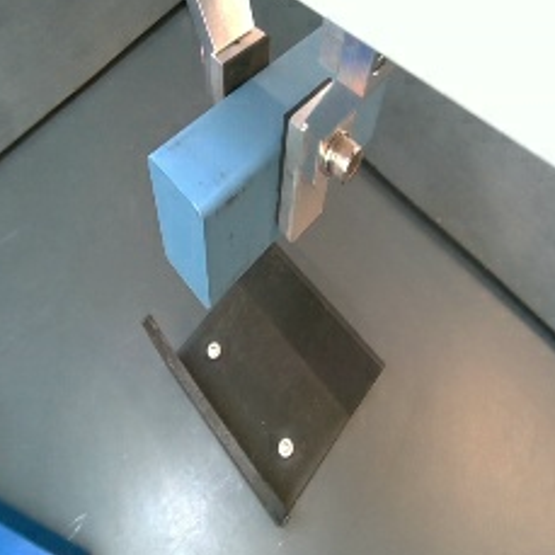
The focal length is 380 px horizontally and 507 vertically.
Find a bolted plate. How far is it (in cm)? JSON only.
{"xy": [284, 367], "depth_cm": 28.9}
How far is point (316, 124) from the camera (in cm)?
11.8
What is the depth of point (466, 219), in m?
0.312
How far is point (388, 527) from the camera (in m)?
0.254
